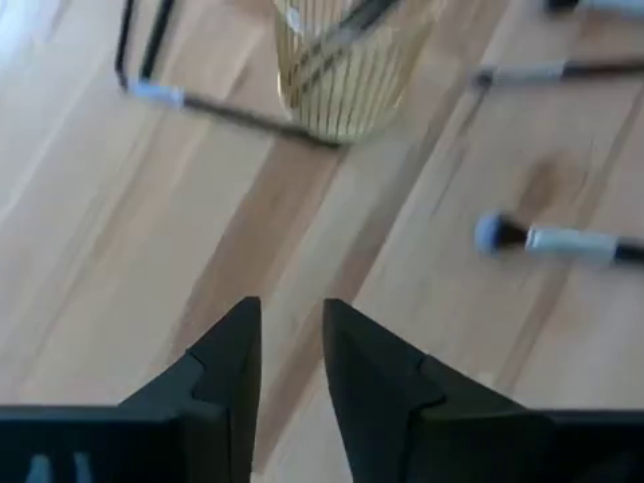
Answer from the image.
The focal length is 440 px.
To bring the tool in line with the small thin brush located at (502,235), nudge it right.
Relative to the camera, the small thin brush located at (502,235) sits at a depth of 23.6 cm.
